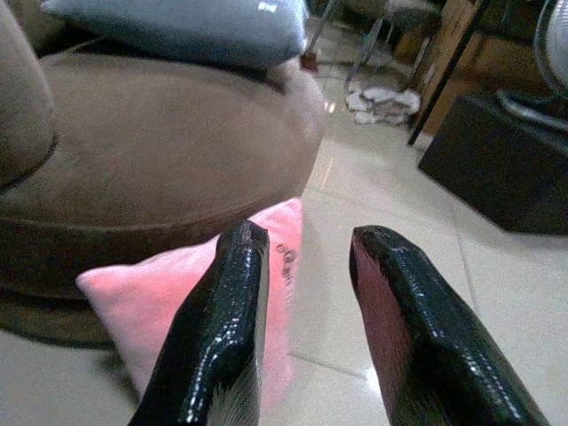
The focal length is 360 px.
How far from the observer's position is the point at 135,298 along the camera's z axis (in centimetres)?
35.6

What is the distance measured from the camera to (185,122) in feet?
1.606

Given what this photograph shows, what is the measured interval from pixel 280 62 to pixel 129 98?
237mm

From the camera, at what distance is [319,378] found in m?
0.675

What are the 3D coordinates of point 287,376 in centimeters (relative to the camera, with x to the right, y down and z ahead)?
(0.4, 28.8, 61.5)

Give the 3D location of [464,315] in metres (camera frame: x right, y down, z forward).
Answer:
(0.031, 0.019, 0.062)

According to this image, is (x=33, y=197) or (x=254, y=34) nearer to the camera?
(x=33, y=197)

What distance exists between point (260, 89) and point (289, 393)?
0.533m

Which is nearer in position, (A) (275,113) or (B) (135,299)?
(B) (135,299)

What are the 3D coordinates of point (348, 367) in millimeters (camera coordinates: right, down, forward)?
(124, 312, 704)

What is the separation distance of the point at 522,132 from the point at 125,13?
1019mm

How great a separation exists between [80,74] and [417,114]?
134.1 centimetres

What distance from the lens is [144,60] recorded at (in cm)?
60.5

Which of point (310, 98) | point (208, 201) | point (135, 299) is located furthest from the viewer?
point (310, 98)

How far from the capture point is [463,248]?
102.5 cm

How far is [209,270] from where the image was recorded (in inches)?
2.79

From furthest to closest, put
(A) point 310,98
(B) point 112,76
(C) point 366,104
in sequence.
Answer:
(C) point 366,104 → (A) point 310,98 → (B) point 112,76

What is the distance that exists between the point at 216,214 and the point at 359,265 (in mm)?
359

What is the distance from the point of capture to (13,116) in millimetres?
370

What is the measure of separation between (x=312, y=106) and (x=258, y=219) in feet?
1.009

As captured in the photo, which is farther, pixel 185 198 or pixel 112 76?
pixel 112 76

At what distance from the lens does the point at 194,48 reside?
1.929 ft

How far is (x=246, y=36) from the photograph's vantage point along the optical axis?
21.85 inches
